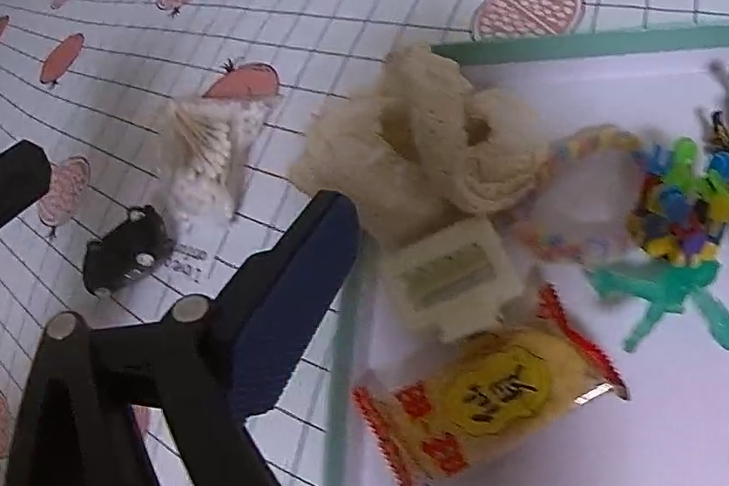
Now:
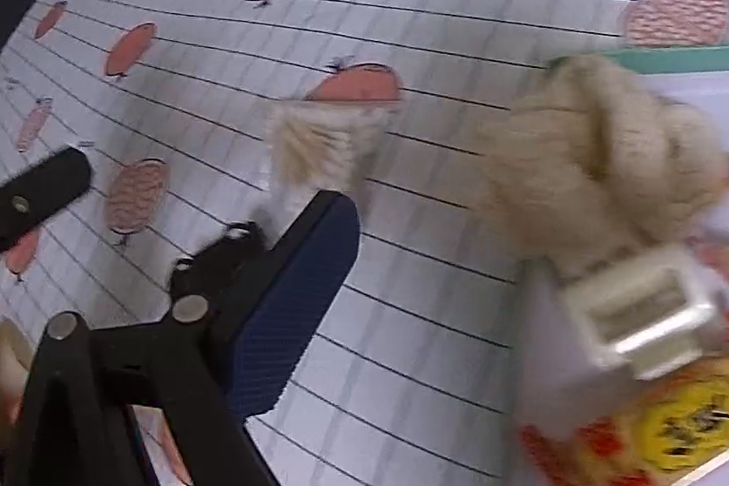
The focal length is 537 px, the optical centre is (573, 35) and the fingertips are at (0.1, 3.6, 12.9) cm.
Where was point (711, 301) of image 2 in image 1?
[522, 277]
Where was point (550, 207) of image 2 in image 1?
[355, 181]
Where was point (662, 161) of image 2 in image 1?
[461, 141]
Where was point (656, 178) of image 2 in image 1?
[454, 156]
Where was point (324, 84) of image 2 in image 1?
[217, 83]
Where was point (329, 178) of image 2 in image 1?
[208, 164]
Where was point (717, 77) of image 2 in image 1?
[551, 66]
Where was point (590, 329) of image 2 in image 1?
[403, 297]
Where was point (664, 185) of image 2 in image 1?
[464, 164]
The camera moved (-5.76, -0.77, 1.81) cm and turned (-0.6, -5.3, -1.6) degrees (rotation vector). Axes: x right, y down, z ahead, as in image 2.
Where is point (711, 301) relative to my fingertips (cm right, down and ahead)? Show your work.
Same point in image 1: (522, 277)
Lens distortion: too large to triangulate
Depth ≈ 17.8 cm
Right of the camera ≈ 5.1 cm
Down from the camera ≈ 9.9 cm
Offset = (right, down, depth) - fingertips = (5.1, 9.9, 17.8) - (0.1, 3.6, 12.9) = (5.0, 6.3, 4.9) cm
Between the fingers? no
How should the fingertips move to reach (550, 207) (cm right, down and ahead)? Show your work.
Same point in image 1: (355, 181)
Lens distortion: too large to triangulate
Depth ≈ 17.3 cm
Right of the camera ≈ -0.8 cm
Down from the camera ≈ 5.8 cm
Offset = (right, down, depth) - fingertips = (-0.8, 5.8, 17.3) - (0.1, 3.6, 12.9) = (-0.9, 2.2, 4.4) cm
Between the fingers? no
